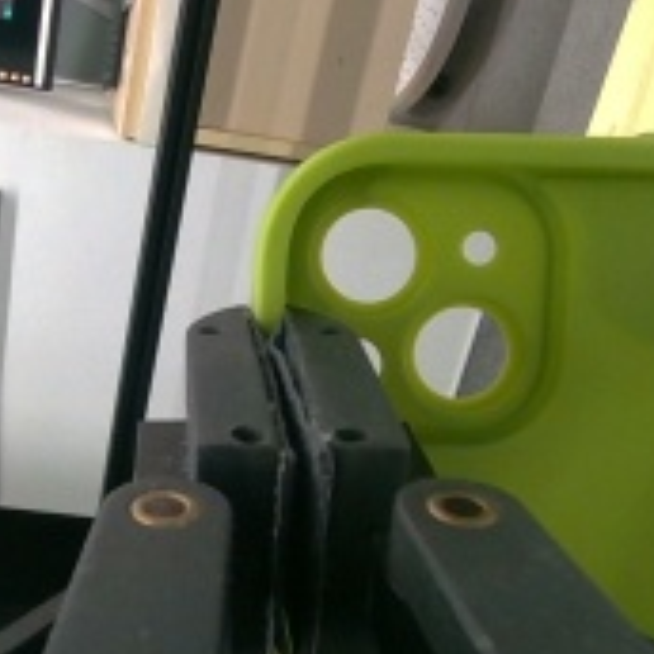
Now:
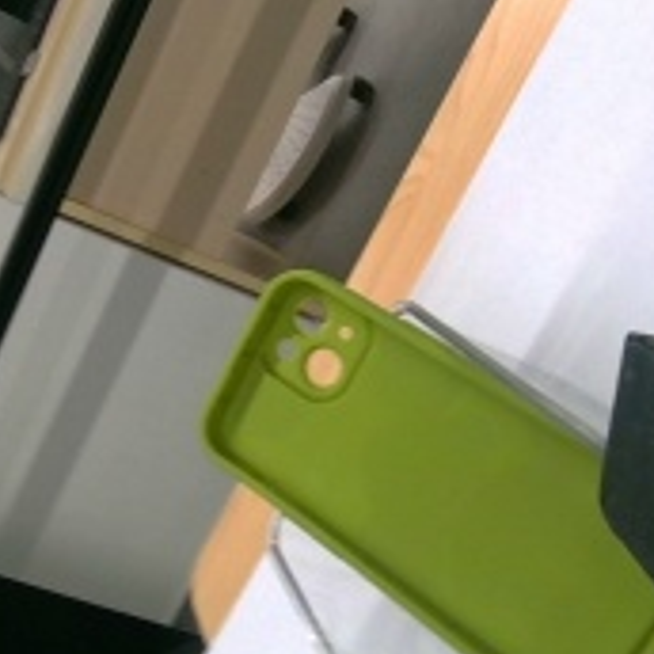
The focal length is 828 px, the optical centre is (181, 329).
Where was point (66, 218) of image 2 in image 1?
[203, 149]
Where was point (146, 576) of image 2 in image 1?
hidden
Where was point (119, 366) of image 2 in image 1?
hidden
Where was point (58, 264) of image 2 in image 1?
[206, 201]
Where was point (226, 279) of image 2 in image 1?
hidden
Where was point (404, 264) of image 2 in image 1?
out of view
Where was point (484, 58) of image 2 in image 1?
out of view
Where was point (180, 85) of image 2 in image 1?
out of view
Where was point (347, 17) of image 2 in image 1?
out of view
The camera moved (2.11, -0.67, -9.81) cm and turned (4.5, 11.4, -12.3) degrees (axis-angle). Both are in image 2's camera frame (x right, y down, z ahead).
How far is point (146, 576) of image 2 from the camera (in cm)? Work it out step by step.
Match in image 1: hidden, so can't triangulate
Depth: about 167.8 cm
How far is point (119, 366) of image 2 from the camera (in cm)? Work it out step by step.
Match in image 1: hidden, so can't triangulate
Depth: about 149.4 cm
